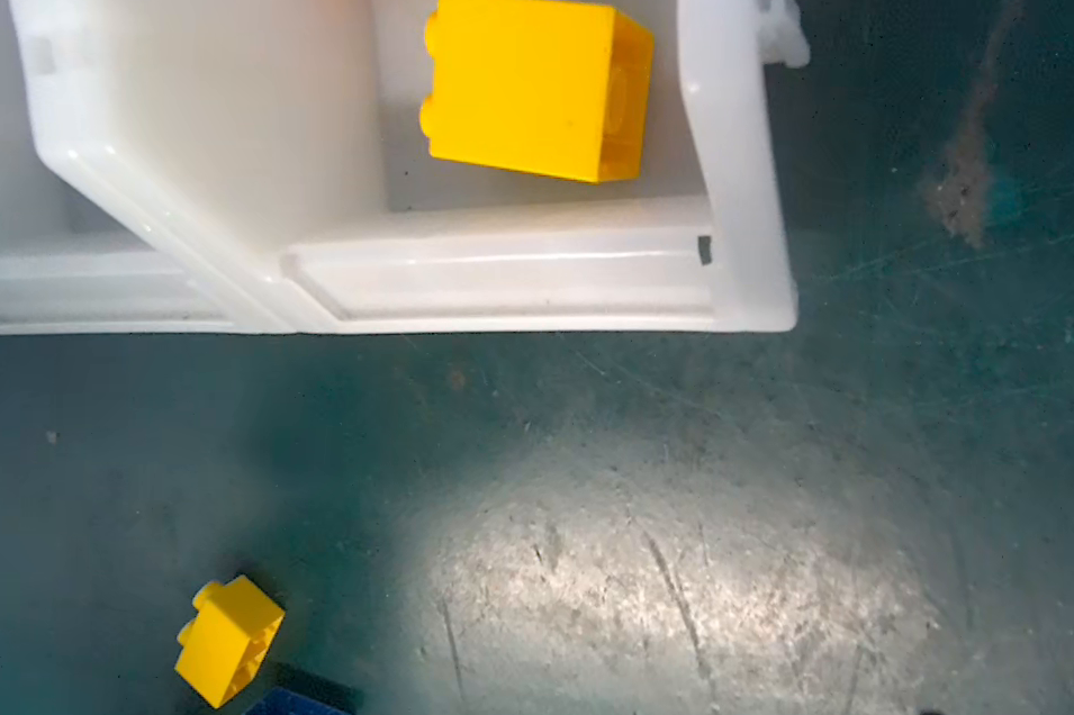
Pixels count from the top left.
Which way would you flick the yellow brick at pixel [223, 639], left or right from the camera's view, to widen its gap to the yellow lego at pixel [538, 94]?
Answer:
left
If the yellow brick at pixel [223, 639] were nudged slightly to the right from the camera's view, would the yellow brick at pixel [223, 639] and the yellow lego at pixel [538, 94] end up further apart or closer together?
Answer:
closer together
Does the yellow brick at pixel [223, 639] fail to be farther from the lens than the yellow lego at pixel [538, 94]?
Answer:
no
